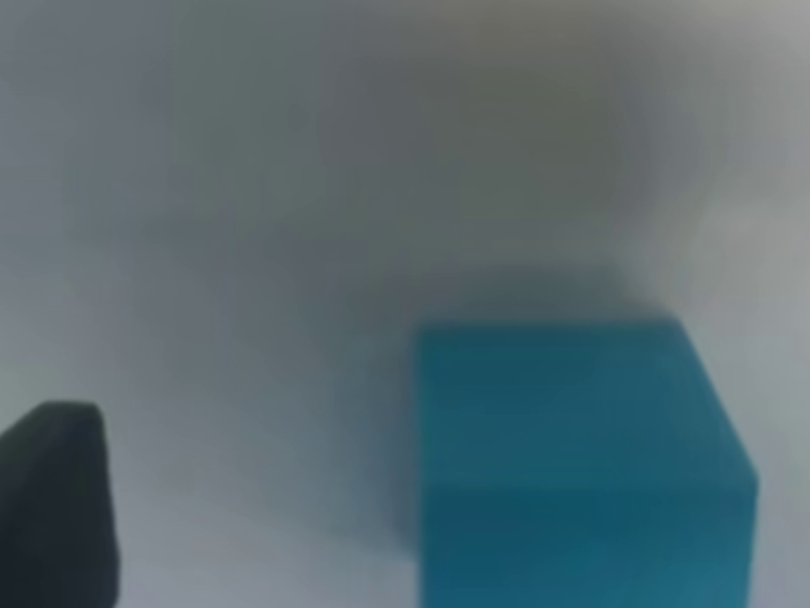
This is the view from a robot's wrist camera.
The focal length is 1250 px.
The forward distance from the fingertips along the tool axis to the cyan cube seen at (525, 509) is 0.9 centimetres.
